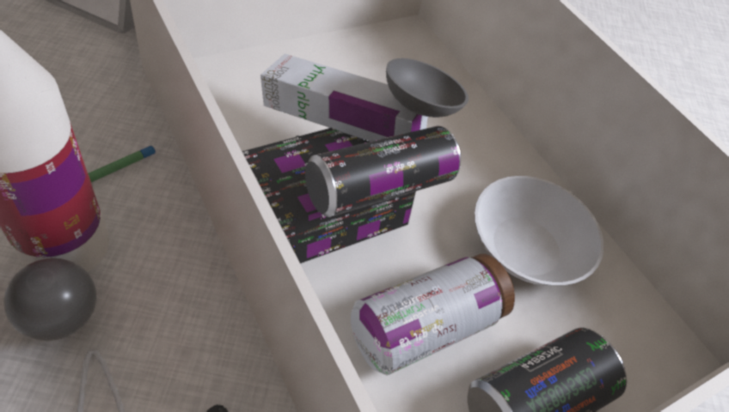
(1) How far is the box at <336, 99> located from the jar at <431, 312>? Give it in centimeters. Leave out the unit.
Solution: 22.3
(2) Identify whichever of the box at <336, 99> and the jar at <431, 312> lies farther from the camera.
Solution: box
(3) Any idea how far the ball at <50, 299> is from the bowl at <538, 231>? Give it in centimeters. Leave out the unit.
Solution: 46.9
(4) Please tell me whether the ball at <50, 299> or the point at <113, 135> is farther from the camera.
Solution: point at <113, 135>
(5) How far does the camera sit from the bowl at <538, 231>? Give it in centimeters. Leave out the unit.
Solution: 63.0
